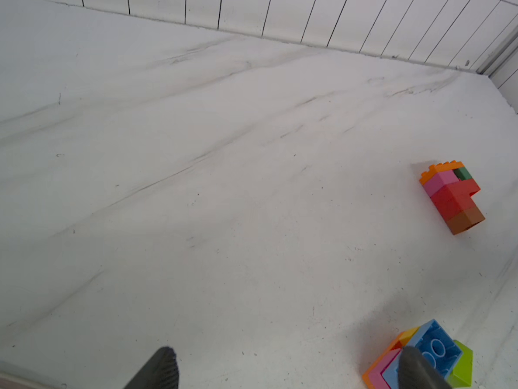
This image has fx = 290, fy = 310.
which way to nudge the arm for the small blue lego brick @ (430, 340), left or right -> Right.
How far should the end effector advance along its axis to be level with the small blue lego brick @ (430, 340)? -> 107 millimeters.
